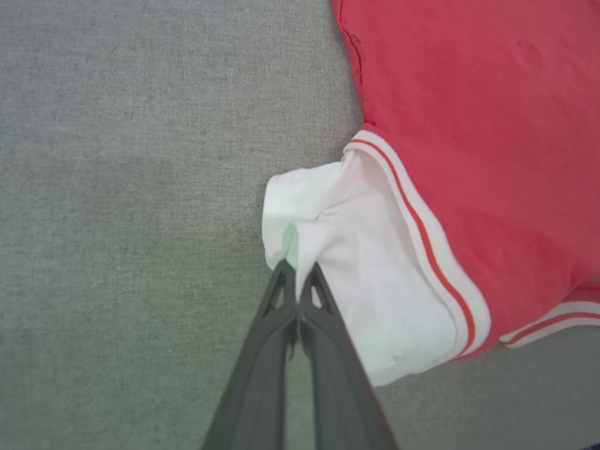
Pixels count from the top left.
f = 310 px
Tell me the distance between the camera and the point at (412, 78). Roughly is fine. Approximately 182 mm.
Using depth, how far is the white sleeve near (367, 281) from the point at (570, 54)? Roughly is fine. ~262 mm
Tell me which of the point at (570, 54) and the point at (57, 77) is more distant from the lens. My answer is the point at (570, 54).
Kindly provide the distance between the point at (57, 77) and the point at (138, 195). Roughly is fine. My estimate is 77 mm.
